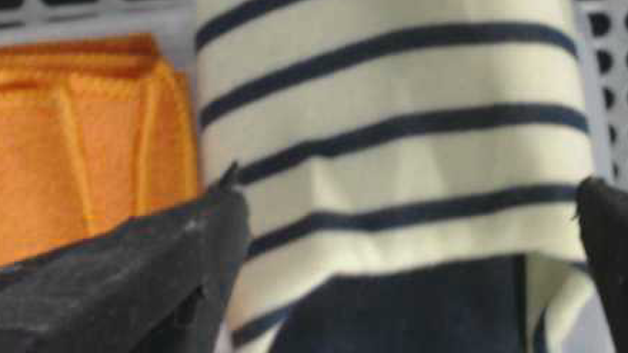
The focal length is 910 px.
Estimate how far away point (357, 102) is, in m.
0.197
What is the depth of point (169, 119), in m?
0.250
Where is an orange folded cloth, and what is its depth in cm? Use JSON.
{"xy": [77, 156], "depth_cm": 24.3}
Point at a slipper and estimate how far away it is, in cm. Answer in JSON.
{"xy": [393, 70], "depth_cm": 19.6}
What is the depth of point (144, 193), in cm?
25.0
